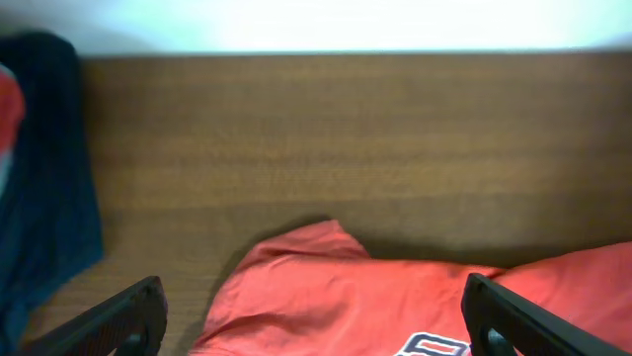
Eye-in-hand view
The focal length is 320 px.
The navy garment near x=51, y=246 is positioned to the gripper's left.
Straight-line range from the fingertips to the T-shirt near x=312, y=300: 16.3 cm.
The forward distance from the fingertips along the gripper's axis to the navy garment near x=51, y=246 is 12.7 cm.
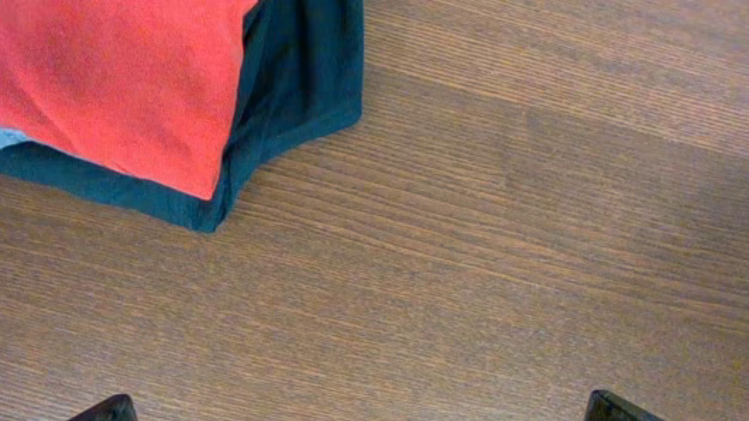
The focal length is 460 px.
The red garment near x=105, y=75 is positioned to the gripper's left.
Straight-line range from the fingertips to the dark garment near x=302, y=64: 21.2 cm.
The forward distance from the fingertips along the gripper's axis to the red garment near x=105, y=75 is 10.1 cm.
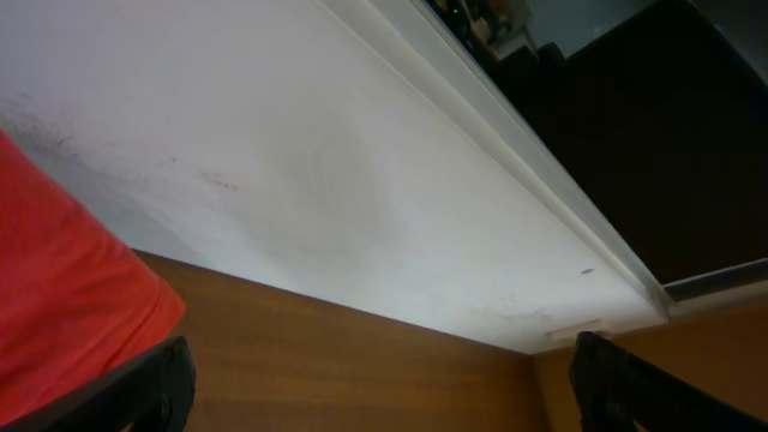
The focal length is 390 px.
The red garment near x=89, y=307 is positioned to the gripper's left.
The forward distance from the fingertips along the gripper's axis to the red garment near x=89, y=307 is 13.7 cm.
